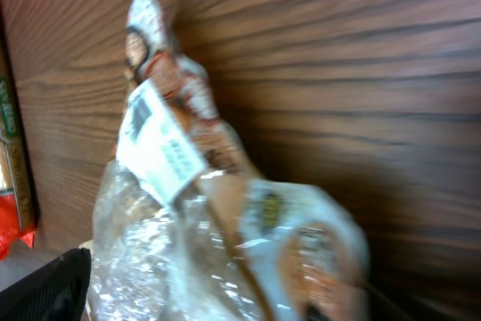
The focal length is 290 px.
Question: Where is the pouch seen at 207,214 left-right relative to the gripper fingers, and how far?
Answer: 0.1 cm to the right.

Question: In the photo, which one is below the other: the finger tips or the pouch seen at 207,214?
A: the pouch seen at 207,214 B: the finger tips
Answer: B

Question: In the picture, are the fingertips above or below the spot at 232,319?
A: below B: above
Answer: B

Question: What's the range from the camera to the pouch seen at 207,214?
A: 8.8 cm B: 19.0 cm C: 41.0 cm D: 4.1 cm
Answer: A

